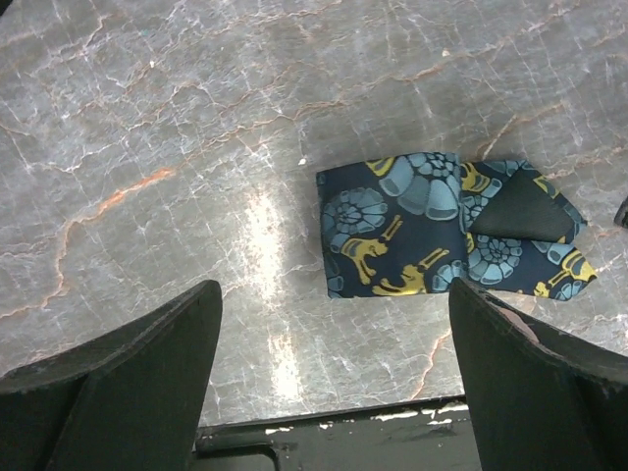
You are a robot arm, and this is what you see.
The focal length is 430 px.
> Looking at the image, how far left or right of the fingertips is the patterned cloth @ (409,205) in cm?
right: 3.5 cm
